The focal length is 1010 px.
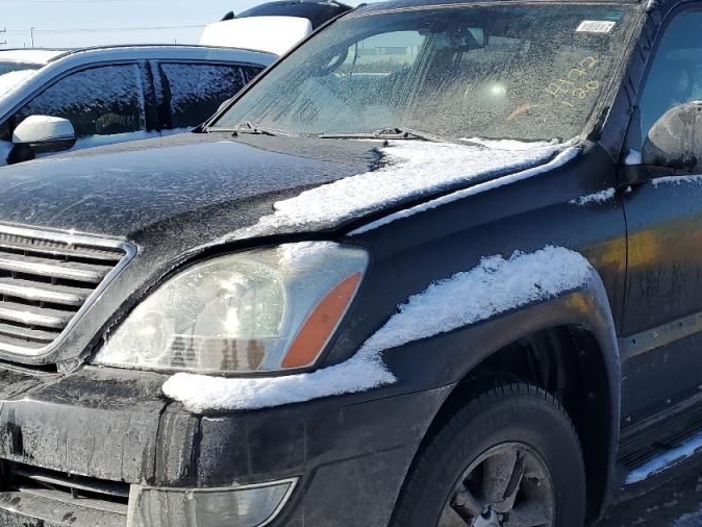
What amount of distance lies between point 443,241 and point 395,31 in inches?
63.8

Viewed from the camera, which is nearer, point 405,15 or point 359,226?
point 359,226

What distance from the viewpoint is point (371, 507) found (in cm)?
217

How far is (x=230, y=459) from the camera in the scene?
2.03 m

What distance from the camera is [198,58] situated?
6.36 meters

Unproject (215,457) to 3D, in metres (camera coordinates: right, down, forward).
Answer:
(-0.27, 0.39, 2.03)

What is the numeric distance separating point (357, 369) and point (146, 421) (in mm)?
448

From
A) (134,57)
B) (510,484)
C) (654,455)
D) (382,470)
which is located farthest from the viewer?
(134,57)

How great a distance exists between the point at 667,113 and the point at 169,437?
1.79 meters

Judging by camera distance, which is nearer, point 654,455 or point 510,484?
point 510,484

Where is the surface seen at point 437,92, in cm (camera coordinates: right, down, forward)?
(29, -57, 340)

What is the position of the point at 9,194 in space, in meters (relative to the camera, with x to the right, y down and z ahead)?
(-0.90, -0.18, 2.76)

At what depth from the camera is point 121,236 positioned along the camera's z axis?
2354 millimetres

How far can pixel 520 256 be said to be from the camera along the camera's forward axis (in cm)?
256

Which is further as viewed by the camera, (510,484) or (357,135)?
(357,135)

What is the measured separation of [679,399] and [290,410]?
1.80 metres

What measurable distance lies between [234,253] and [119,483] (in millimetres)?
556

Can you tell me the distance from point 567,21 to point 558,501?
162cm

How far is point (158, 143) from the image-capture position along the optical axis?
352cm

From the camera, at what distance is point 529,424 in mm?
2532

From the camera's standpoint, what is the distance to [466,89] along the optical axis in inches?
132

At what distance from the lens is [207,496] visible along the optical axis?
205 cm

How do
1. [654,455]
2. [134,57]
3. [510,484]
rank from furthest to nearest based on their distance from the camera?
[134,57] → [654,455] → [510,484]
